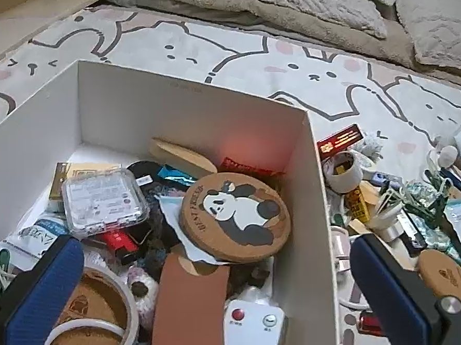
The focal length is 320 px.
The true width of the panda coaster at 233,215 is ten centimetres.
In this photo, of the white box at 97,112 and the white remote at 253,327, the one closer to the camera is the white remote.
